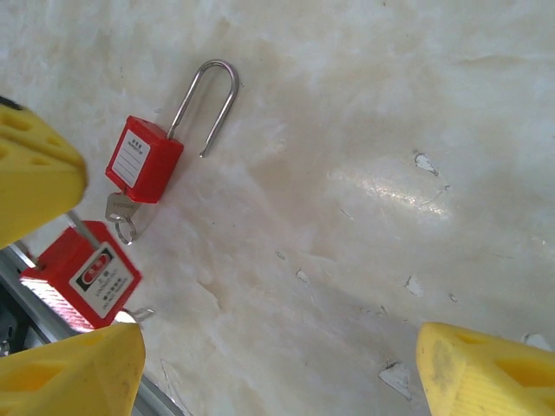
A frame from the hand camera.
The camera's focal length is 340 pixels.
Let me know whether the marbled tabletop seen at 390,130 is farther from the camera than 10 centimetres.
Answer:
yep
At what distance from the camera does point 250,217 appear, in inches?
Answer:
8 inches
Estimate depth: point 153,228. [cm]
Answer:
24 centimetres
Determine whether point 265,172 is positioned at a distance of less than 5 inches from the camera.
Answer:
nope
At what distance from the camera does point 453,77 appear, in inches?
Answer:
6 inches
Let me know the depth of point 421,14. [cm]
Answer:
15 centimetres
